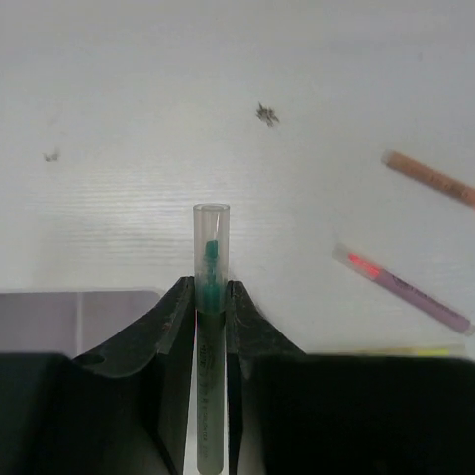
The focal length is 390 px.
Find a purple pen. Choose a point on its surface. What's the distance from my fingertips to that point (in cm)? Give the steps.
Where the fingertips would meet: pixel (209, 287), depth: about 14.9 cm
Purple pen: pixel (358, 262), depth: about 30.6 cm
Ahead = object depth - fingertip depth = 30.6 - 14.9 = 15.7 cm
Right of the fingertips: about 11.3 cm
Down from the fingertips: about -0.2 cm
Distance = sqrt(ahead^2 + right^2 + down^2) = sqrt(15.7^2 + 11.3^2 + (-0.2)^2) = 19.3 cm
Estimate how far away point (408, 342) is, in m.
0.294
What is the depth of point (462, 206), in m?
0.303
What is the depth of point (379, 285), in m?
0.302
